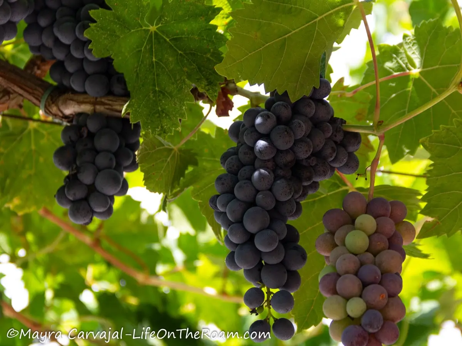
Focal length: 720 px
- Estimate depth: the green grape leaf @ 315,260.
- about 51 cm
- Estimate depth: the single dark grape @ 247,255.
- about 42 cm
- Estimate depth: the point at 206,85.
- about 50 cm
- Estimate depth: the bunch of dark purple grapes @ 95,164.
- about 53 cm
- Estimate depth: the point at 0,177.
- about 65 cm
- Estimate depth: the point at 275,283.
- about 42 cm
